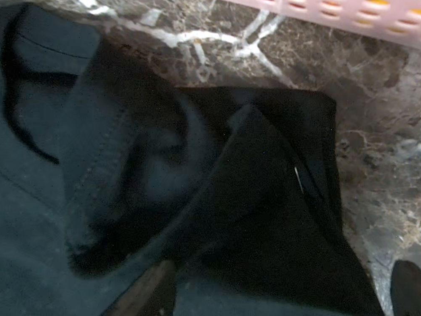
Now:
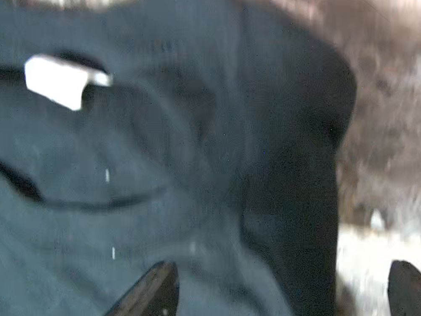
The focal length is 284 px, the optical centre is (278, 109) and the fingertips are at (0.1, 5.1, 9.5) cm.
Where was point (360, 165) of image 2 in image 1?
[345, 228]
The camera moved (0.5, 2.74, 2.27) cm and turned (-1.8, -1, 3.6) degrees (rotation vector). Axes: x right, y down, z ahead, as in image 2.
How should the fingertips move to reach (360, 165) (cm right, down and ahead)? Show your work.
Same point in image 1: (345, 228)
Lens distortion: small, but non-square pixels can throw off triangulation
Depth ≈ 12.7 cm
Right of the camera ≈ 3.7 cm
Down from the camera ≈ 2.3 cm
From the fingertips = (right, down, depth) − fingertips = (3.7, 2.3, 12.7) − (0.1, 5.1, 9.5) = (3.6, -2.8, 3.2) cm
Would closing now pinch that exact spot? no
